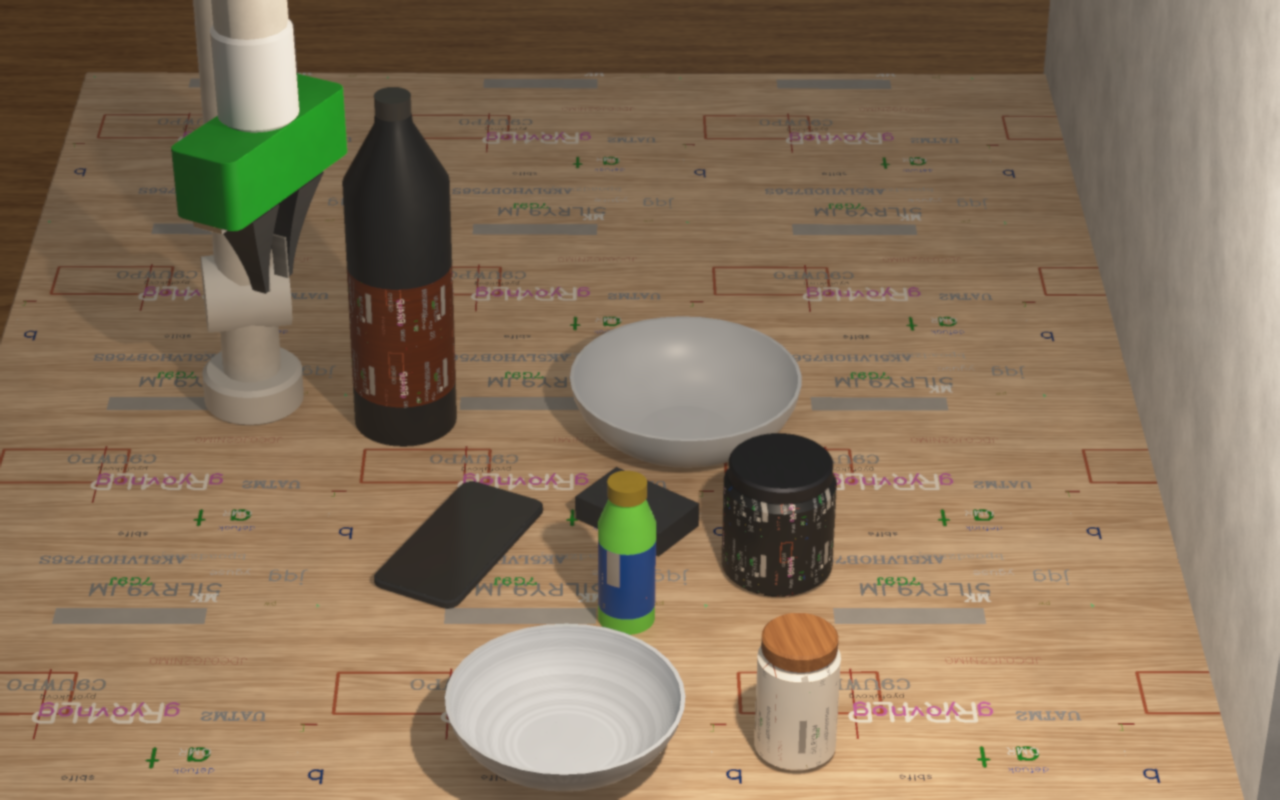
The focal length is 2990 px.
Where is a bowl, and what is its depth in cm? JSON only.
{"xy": [684, 388], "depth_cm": 260.2}
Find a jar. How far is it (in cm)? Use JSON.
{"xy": [778, 515], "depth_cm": 231.4}
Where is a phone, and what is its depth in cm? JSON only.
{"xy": [458, 544], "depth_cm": 240.7}
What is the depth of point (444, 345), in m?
2.508
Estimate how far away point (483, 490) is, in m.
2.471
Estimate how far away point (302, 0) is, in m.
5.252
